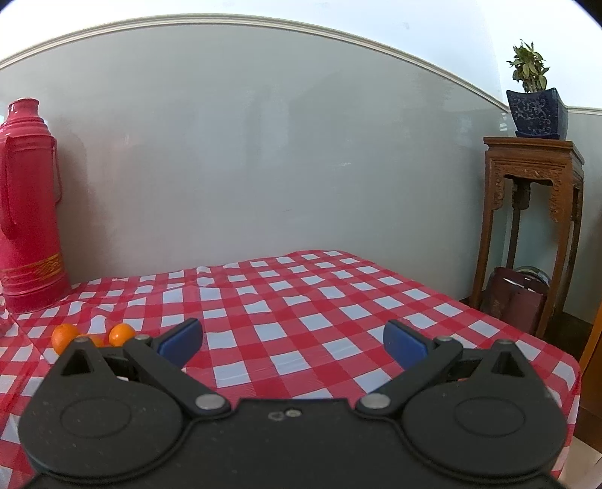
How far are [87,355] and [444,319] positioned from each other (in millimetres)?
348

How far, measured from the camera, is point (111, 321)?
0.303 m

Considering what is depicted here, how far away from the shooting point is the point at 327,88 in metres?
0.557

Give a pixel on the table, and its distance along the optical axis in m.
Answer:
(301,301), 0.380 m

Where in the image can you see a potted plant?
(536,102)

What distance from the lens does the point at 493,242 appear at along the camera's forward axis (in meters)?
0.931

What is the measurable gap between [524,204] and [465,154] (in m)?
0.324

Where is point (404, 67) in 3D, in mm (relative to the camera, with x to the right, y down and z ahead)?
(313, -530, 618)

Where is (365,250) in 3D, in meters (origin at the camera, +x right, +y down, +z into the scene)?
(0.178, -0.012, 0.686)

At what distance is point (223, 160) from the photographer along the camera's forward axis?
1.702ft

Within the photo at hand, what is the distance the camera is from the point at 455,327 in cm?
28.3

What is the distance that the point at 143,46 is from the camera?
39.2cm

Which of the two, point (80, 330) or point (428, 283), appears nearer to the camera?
point (80, 330)

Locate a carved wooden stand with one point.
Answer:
(562, 213)

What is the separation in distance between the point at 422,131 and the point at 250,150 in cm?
49.9

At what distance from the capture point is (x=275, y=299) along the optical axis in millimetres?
387

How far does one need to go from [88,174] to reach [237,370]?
47.0cm

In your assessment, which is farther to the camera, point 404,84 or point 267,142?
point 404,84

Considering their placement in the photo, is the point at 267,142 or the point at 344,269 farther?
the point at 267,142

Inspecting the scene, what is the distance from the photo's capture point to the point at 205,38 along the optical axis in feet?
1.430
